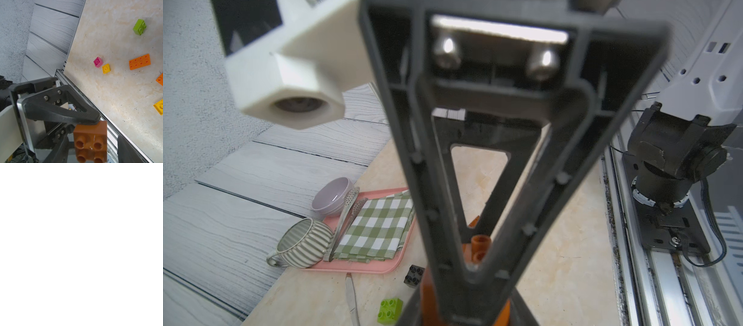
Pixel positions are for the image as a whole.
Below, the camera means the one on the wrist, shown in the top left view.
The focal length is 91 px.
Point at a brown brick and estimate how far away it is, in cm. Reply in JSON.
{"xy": [90, 142], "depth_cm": 8.3}
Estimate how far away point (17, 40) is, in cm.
47.8
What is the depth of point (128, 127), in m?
0.32
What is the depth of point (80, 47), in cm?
53.7
